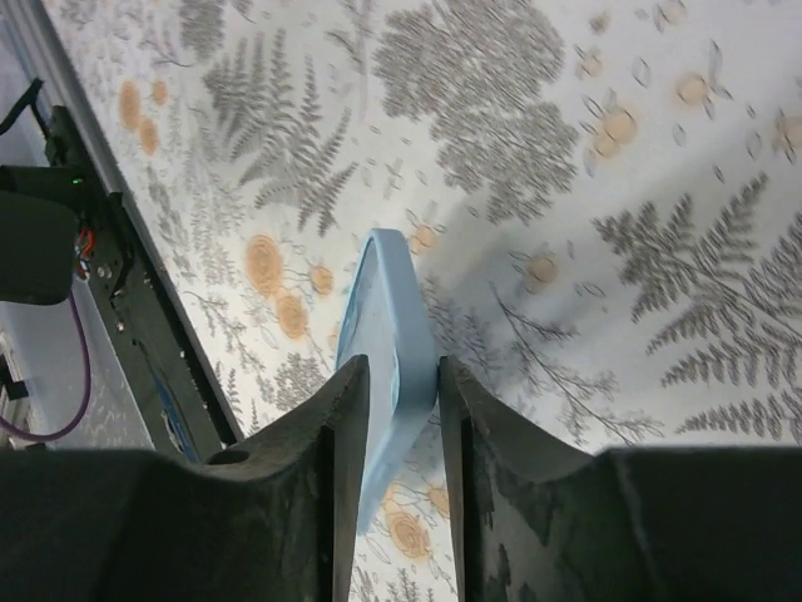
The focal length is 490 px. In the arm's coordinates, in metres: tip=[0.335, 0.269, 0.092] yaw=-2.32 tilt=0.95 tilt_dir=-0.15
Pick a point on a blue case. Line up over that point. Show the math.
Blue case: pixel (402, 395)
Where the gripper would land: (518, 331)
Offset right in the picture ≈ 0.005 m, after correcting for the viewing angle (in raw pixels, the point is left of the landing spot)
Offset up in the picture ≈ -0.004 m
Picture right, in the arm's axes = (cos(yaw), sin(yaw)) = (cos(-2.32), sin(-2.32)) = (-0.681, -0.732)
Picture up, in the arm's axes = (-sin(yaw), cos(yaw)) = (0.732, -0.681)
Move = offset right × picture right + offset up × picture up = 0.005 × (-0.681, -0.732) + (-0.004) × (0.732, -0.681) = (-0.006, -0.001) m
Goal = tip + move = (0.335, 0.269) + (-0.006, -0.001) = (0.329, 0.268) m
Distance to move = √((-0.006)² + (-0.001)²) = 0.006 m
Lined up before moving (within 0.02 m)? 0.006 < 0.02, so yes
